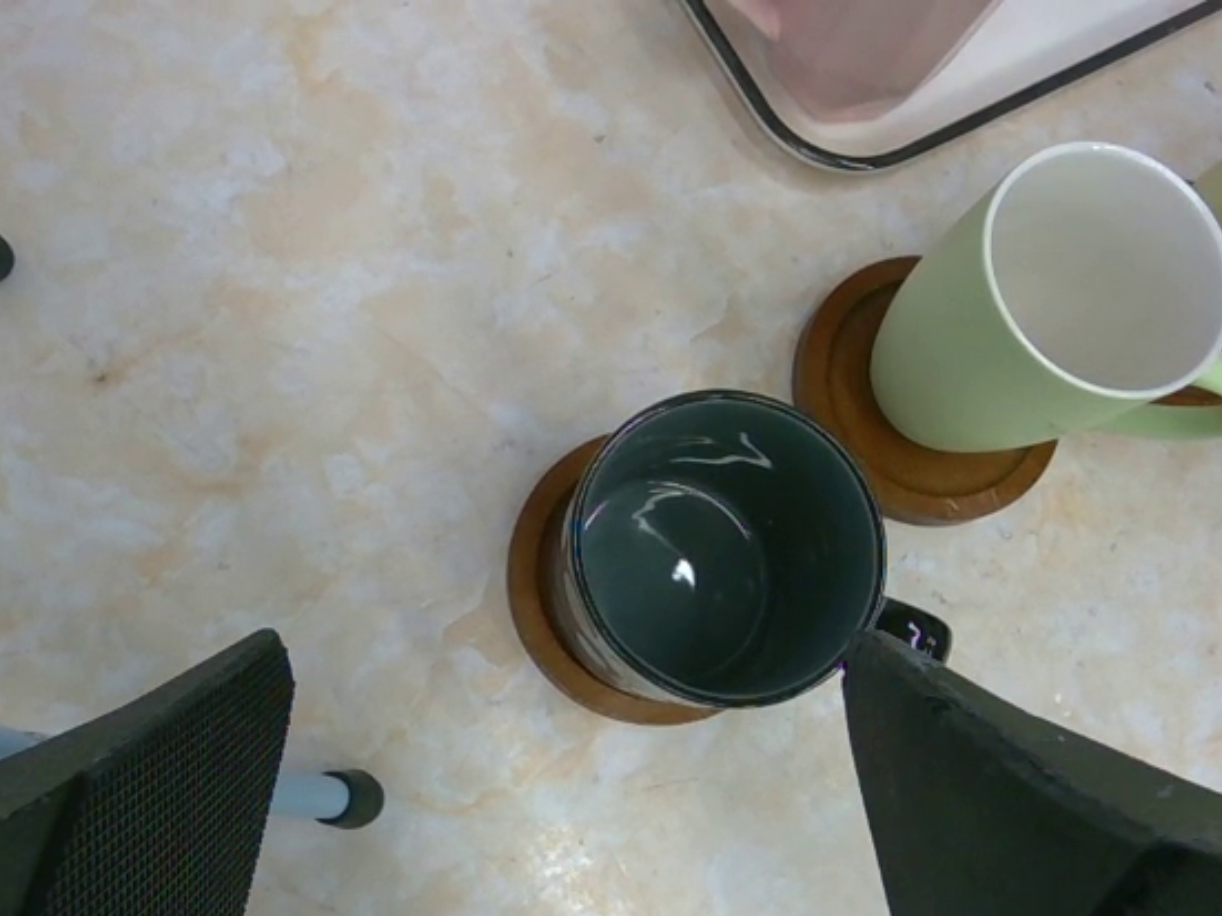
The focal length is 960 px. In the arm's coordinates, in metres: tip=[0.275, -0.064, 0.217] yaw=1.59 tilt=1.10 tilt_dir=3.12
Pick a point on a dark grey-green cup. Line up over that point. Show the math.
Dark grey-green cup: at (710, 557)
Going straight down, the gripper lands at: (514, 715)
Error right in the picture ≈ 0.071 m
Error up in the picture ≈ 0.058 m
Picture right, in the arm's axes = (cos(yaw), sin(yaw)) = (cos(1.59), sin(1.59)) = (-0.019, 1.000)
Picture up, in the arm's axes = (-sin(yaw), cos(yaw)) = (-1.000, -0.019)
Move = error right × picture right + error up × picture up = 0.071 × (-0.019, 1.000) + 0.058 × (-1.000, -0.019) = (-0.059, 0.070) m
Goal = tip + move = (0.275, -0.064) + (-0.059, 0.070) = (0.216, 0.006) m
Length of the move = √((-0.059)² + 0.070²) = 0.092 m
Already lined up (within 0.02 m)? 0.092 ≥ 0.02, so no
